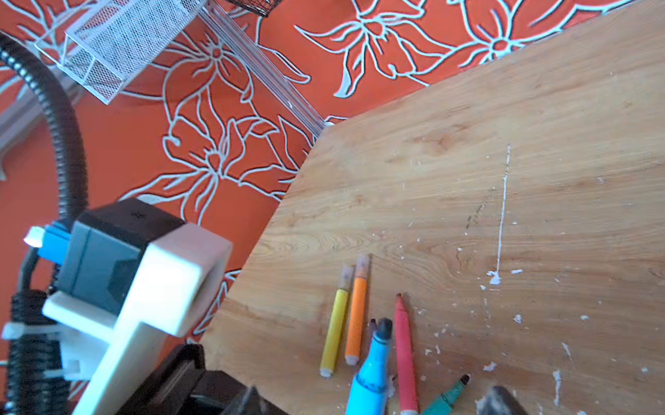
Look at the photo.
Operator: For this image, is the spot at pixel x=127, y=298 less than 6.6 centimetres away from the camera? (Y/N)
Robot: N
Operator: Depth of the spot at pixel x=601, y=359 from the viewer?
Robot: 23 centimetres
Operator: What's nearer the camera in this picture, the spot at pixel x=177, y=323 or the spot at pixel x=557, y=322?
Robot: the spot at pixel x=177, y=323
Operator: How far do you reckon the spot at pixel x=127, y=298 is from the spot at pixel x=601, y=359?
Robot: 28 centimetres
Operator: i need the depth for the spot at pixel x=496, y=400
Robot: 8 centimetres
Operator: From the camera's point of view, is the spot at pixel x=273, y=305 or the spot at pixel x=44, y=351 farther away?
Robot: the spot at pixel x=273, y=305
